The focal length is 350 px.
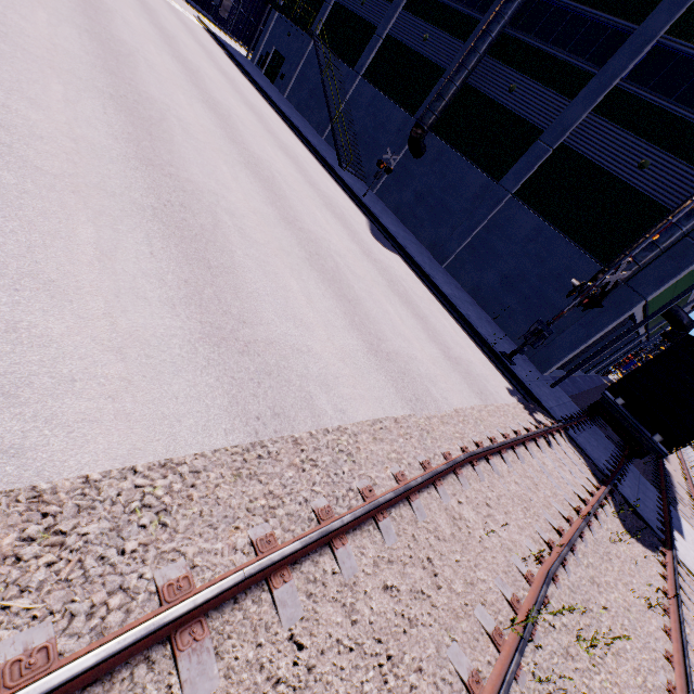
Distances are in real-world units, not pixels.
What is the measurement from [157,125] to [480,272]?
15.8m

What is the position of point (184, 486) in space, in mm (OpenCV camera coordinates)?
(-1496, 1285, 3201)

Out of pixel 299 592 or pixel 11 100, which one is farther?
pixel 11 100

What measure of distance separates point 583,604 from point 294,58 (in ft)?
132

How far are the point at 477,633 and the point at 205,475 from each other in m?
3.64

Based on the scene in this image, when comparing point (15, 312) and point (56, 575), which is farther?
point (15, 312)

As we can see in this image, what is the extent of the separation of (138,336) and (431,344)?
8.10 metres

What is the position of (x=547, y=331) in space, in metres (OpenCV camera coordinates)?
(7.51, -0.59, 13.02)

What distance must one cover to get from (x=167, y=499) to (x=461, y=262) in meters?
19.5

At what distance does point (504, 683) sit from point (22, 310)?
6190mm

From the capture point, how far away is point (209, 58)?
880 inches

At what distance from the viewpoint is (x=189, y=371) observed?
14.0ft

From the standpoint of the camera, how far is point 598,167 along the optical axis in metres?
15.7

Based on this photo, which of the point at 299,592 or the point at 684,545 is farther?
the point at 684,545

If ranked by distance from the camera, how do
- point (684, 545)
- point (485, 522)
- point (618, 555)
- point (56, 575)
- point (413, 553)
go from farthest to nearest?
point (684, 545) > point (618, 555) > point (485, 522) > point (413, 553) > point (56, 575)

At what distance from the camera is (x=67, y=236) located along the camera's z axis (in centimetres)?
455

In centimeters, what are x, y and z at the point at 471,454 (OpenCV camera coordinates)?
(233, 202, 651)

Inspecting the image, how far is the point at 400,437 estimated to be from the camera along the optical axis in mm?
5961

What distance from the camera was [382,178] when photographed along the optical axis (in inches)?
925

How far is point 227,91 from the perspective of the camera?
18156 millimetres

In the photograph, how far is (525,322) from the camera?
17.3 meters

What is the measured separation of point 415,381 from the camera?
8.05m

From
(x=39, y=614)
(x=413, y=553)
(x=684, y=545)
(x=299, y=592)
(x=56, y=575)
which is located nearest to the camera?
(x=39, y=614)
